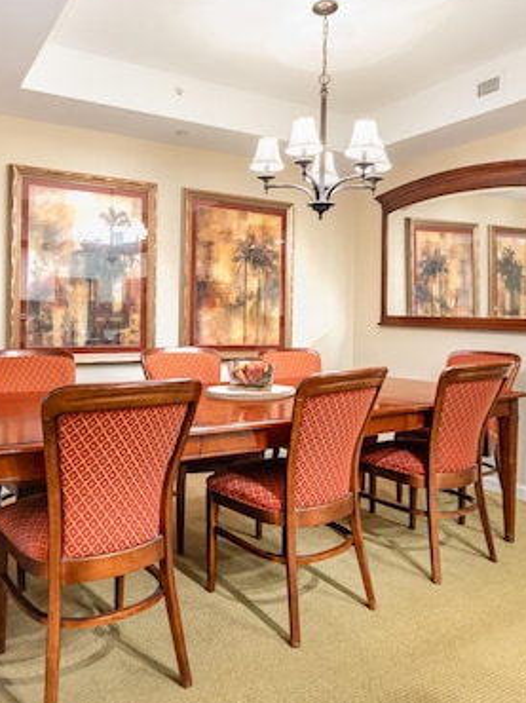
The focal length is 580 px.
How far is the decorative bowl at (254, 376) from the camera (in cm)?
274.8
